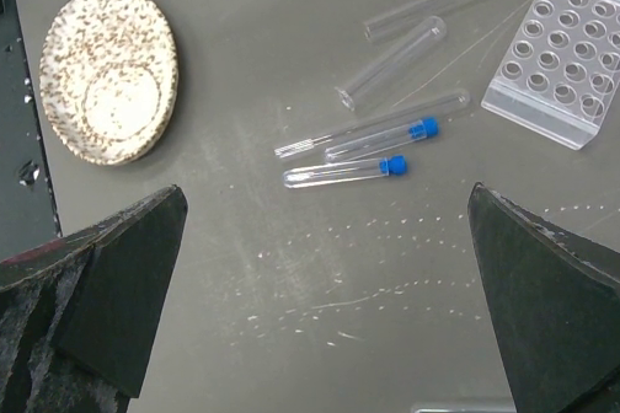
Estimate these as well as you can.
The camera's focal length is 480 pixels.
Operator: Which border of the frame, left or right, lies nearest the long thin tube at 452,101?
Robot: right
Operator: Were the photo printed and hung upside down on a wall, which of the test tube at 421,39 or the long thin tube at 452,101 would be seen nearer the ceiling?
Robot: the long thin tube
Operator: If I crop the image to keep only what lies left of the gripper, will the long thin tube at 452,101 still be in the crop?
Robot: no
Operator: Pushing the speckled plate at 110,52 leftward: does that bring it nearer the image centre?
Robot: no
